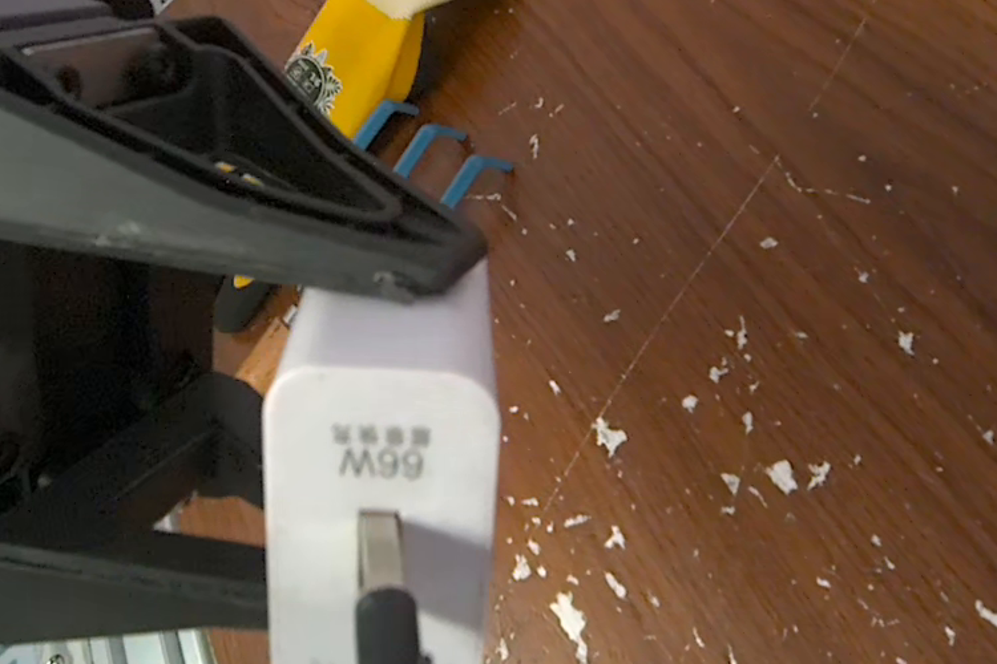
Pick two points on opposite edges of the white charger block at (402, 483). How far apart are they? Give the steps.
Physical size ≈ 2.9 cm
Edges: (265, 488), (496, 480)
Size in pixels = √((496 − 265)² + (488 − 480)²) = 231 px
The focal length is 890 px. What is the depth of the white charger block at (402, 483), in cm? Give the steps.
Depth = focal length × physical size / size in pixels = 890 × 2.9 / 231 = 11.2 cm
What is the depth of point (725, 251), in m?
0.34
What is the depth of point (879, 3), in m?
0.35
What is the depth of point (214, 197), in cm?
12.5
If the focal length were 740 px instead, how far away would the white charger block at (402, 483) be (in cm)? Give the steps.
Depth = focal length × physical size / size in pixels = 740 × 2.9 / 231 = 9.3 cm
